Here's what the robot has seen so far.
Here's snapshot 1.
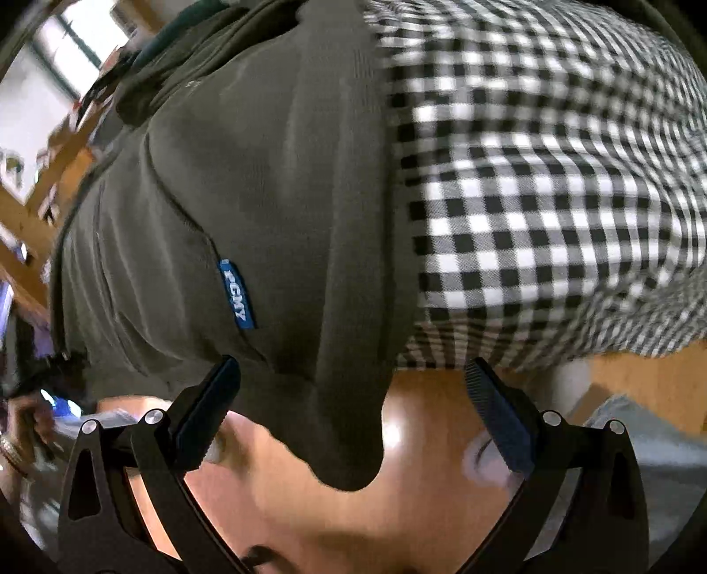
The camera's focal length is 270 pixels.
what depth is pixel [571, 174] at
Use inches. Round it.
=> Looks like 3 inches.
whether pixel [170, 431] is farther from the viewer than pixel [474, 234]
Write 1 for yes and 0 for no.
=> 0
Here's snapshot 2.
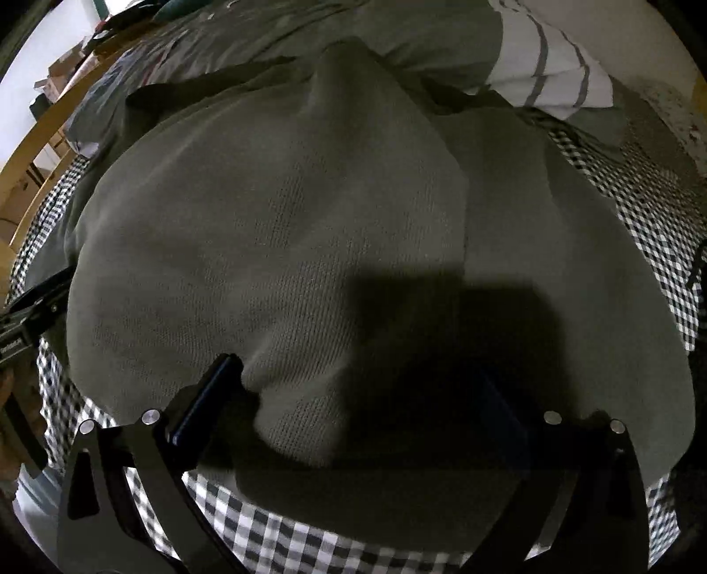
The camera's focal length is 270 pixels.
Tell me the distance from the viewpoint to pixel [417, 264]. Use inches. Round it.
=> Depth: 4 inches.
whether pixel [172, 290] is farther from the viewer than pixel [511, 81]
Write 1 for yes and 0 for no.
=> 0
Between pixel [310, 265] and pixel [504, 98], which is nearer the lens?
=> That's pixel [310, 265].
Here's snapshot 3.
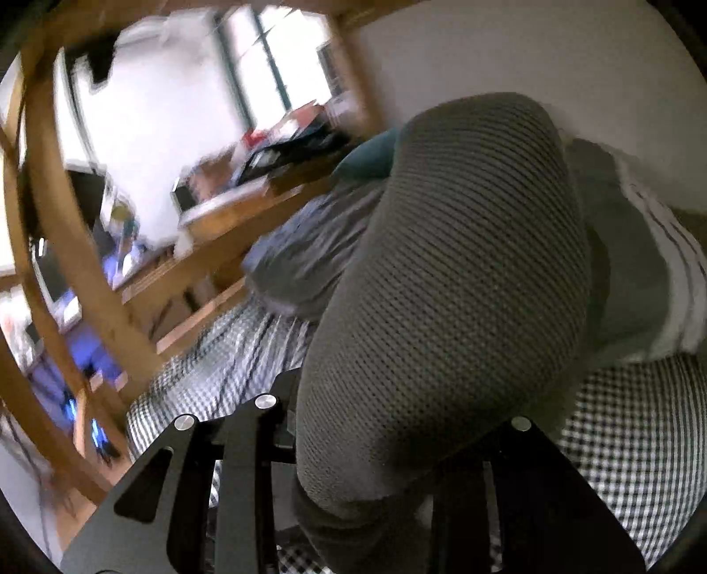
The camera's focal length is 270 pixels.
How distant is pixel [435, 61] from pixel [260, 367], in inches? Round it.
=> Best guess: 42 inches.
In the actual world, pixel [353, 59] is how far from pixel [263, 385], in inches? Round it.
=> About 45 inches.
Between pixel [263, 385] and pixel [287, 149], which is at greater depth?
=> Pixel [287, 149] is the more distant one.
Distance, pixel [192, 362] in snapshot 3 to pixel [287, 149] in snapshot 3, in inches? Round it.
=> Somewhere around 30 inches.
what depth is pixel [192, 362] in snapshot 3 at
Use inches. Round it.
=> Approximately 16 inches.
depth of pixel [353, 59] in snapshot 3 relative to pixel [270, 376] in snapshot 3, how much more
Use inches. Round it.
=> It's 18 inches farther away.
